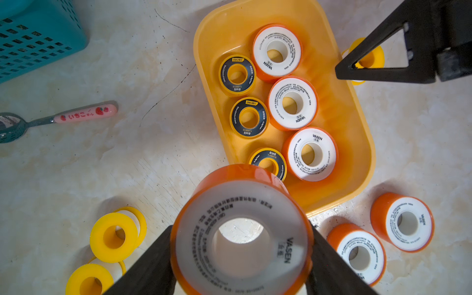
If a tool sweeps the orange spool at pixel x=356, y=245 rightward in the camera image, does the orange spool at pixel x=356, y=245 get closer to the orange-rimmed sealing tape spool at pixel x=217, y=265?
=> no
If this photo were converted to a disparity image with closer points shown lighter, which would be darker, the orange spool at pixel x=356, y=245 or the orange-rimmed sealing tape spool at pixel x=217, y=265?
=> the orange spool
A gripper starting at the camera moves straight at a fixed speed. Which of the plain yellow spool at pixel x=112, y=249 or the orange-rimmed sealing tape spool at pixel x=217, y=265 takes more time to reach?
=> the plain yellow spool
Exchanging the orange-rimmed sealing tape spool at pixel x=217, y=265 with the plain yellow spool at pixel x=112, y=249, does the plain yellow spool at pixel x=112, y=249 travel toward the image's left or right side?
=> right
